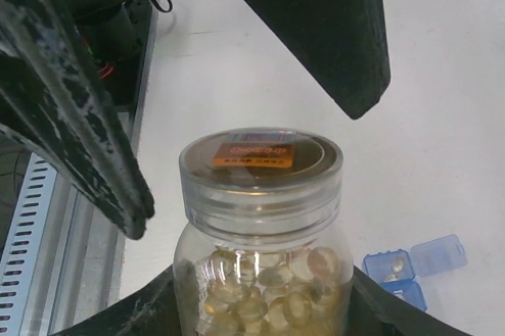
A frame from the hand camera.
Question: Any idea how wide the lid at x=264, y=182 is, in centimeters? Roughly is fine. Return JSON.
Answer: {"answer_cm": 4}

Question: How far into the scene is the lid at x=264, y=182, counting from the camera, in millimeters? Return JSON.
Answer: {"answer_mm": 86}

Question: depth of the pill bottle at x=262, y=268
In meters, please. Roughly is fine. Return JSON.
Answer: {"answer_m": 0.10}

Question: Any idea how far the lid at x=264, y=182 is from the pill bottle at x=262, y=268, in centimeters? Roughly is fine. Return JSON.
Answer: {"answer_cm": 2}

